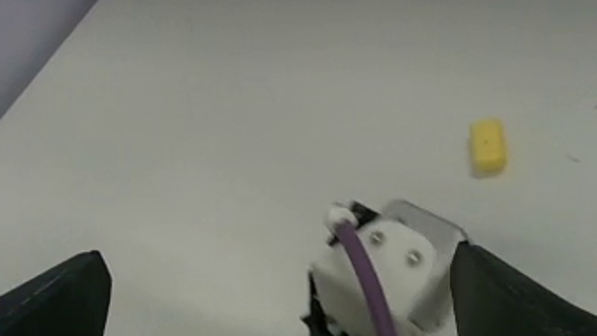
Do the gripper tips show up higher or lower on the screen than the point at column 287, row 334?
In the 2D image, the gripper tips appear higher than the point at column 287, row 334.
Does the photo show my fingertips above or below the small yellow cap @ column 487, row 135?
The fingertips appear below the small yellow cap @ column 487, row 135 in the photo.
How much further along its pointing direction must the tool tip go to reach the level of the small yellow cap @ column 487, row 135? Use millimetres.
263 mm forward.
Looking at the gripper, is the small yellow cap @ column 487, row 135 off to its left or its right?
Right, I think.
